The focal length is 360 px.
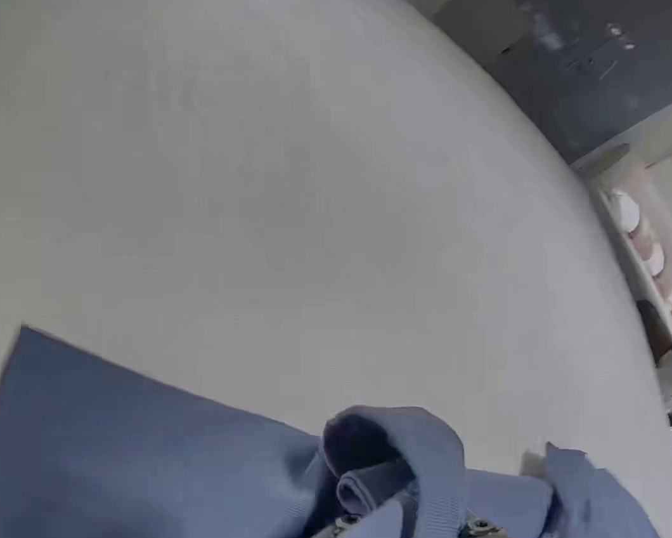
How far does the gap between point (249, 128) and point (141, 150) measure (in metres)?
0.070

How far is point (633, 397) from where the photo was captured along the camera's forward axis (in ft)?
1.351

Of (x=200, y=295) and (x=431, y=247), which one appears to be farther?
(x=431, y=247)

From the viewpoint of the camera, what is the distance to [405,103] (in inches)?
15.22

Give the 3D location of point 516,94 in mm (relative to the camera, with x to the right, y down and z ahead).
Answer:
(1256, -1414, 2369)

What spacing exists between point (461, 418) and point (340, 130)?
22.1 cm

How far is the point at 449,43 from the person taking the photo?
0.943 metres

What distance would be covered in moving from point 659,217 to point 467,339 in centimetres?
345.8

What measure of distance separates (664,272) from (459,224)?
3.470 m

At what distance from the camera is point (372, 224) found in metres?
0.221

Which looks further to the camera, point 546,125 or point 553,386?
point 546,125

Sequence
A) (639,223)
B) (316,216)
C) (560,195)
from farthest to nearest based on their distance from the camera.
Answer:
1. (639,223)
2. (560,195)
3. (316,216)

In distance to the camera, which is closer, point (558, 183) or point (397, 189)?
point (397, 189)

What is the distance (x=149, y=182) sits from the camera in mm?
157

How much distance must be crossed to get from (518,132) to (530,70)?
209.7 cm

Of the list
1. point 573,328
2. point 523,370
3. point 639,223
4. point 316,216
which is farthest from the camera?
point 639,223

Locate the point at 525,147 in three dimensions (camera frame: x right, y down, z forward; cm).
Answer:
(40.1, -29.4, 71.4)

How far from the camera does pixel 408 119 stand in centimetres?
36.3

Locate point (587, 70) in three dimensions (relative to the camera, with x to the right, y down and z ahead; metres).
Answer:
(1.689, -1.629, 2.023)

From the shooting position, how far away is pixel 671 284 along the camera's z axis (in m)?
2.391

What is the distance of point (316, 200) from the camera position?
0.208 metres

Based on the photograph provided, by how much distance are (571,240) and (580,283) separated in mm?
136

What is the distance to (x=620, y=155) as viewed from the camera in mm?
2211
